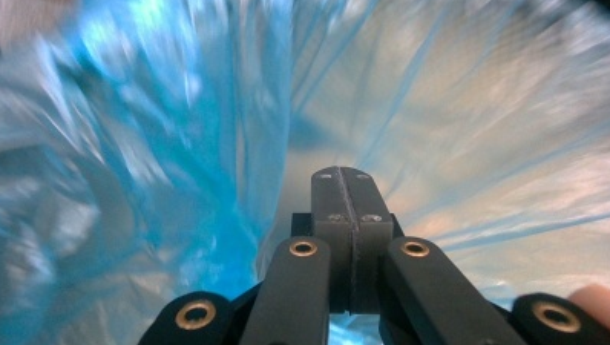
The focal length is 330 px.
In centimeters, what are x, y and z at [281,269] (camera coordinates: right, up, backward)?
(-0.5, -1.9, -6.6)

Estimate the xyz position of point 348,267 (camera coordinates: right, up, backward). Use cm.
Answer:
(1.1, -2.4, -8.4)

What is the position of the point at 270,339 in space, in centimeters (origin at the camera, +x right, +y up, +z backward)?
(-0.5, -2.5, -4.9)

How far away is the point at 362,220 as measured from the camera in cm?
8.3

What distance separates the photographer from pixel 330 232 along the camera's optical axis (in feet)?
0.270

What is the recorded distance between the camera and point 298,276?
6.4 cm

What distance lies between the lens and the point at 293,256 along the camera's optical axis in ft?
0.230

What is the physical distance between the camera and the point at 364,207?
8.9 centimetres

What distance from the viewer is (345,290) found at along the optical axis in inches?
3.34

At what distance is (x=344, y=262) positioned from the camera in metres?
0.083

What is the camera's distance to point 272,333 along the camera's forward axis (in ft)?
0.165

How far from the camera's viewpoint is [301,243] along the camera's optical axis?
75 millimetres

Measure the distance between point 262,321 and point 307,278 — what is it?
13 mm
